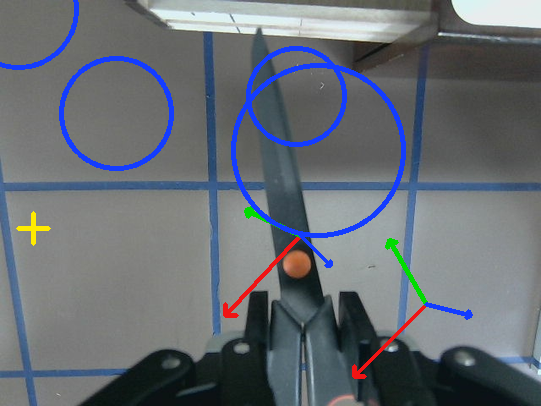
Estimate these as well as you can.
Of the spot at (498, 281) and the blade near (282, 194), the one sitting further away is the spot at (498, 281).
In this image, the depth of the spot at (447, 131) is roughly 46.0 centimeters.
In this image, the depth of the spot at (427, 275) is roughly 49.0 centimeters.
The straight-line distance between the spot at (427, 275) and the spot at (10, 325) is 51.6 centimeters.
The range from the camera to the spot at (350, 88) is 44.5 centimeters.
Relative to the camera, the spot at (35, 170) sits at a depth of 44.1 centimeters.
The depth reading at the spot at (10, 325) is 47.3 centimeters.
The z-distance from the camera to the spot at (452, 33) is 23.2 centimeters.
